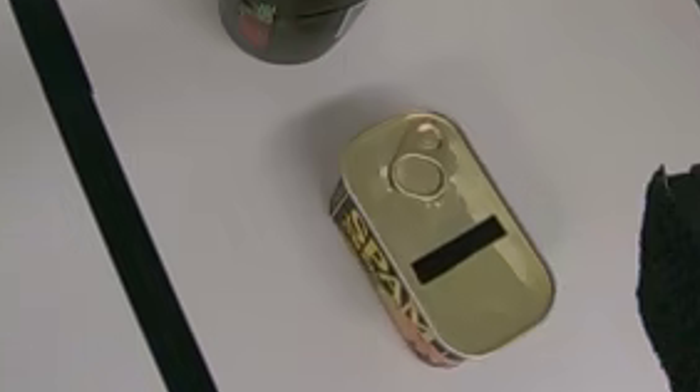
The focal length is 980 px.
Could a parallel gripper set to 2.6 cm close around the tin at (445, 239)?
nope
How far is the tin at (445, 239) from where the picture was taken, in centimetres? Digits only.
38.9
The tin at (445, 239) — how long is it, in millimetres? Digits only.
102
